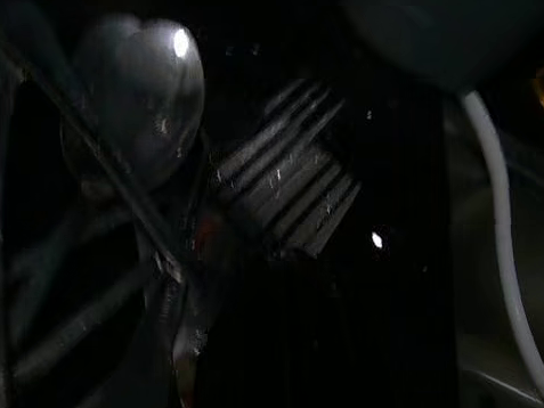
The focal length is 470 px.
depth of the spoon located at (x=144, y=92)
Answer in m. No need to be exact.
0.14 metres.
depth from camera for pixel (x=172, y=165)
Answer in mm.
137 millimetres.
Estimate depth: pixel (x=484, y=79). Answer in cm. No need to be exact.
Somewhere near 30 centimetres.
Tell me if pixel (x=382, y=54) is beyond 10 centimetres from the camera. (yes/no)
yes
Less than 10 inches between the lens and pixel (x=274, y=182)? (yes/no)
yes
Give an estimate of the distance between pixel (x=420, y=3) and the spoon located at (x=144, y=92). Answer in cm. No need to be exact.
About 18 centimetres.
